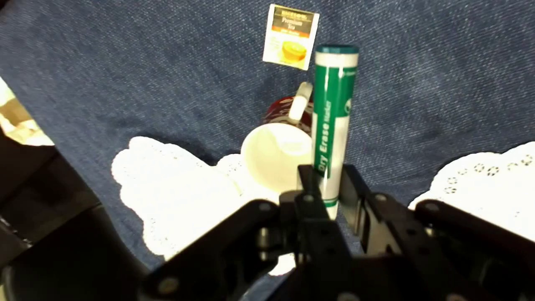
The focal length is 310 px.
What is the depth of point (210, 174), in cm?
46.7
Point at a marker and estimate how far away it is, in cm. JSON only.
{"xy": [337, 57], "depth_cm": 14.0}
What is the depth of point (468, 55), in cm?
32.3
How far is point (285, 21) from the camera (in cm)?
34.8
